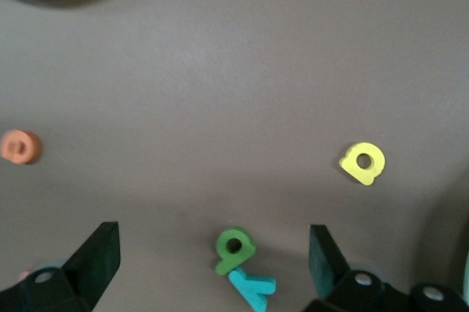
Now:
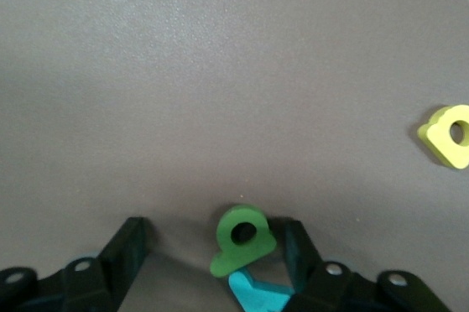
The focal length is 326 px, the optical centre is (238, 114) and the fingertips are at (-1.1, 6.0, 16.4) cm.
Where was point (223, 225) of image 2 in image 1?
[220, 240]
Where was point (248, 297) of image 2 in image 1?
[243, 285]
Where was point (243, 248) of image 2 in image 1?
[235, 255]
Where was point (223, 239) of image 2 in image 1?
[221, 250]
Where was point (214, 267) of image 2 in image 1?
[218, 269]
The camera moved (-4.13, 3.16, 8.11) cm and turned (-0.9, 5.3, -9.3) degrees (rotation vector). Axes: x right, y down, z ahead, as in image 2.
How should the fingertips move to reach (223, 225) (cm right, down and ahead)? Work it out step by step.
Same point in image 1: (220, 240)
Lens distortion: small
With the camera's turn undone = (220, 240) rotated by (0.9, -5.3, 9.3) degrees = (170, 229)
Parallax in x = 170 - 223 = -53 px
Pixels from centre = 170 - 238 = -68 px
Depth = (focal length · move right - pixels from centre · move ahead) / parallax = (326 · (-4.13) - (-68) · 8.11) / (-53) = (-1346.38 - (-551.48)) / (-53) = -794.9 / (-53) = 15.0 cm
Right of the camera = (x - centre x) · depth / focal length = (223 - 238) · 15.0 / 326 = -0.7 cm
Down from the camera = (y - centre y) · depth / focal length = (225 - 114) · 15.0 / 326 = 5.1 cm
Offset = (right, down, depth) - fingertips = (-0.7, 5.1, 15.0) - (-1.1, 6.0, 16.4) = (0.4, -0.9, -1.4) cm
If I closed now, would that point be between the fingertips? yes
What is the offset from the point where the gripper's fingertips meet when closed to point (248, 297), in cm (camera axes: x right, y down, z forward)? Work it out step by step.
Same point in image 1: (243, 285)
Lens distortion: small
With the camera's turn undone = (243, 285) rotated by (0.9, -5.3, 9.3) degrees = (186, 276)
Parallax in x = 186 - 248 = -62 px
Pixels from centre = 186 - 238 = -52 px
Depth = (focal length · move right - pixels from centre · move ahead) / parallax = (326 · (-4.13) - (-52) · 8.11) / (-62) = (-1346.38 - (-421.72)) / (-62) = -924.66 / (-62) = 14.9 cm
Right of the camera = (x - centre x) · depth / focal length = (248 - 238) · 14.9 / 326 = 0.5 cm
Down from the camera = (y - centre y) · depth / focal length = (297 - 114) · 14.9 / 326 = 8.4 cm
Offset = (right, down, depth) - fingertips = (0.5, 8.4, 14.9) - (-1.1, 6.0, 16.4) = (1.6, 2.4, -1.5) cm
If I closed now, would that point be between the fingertips? no
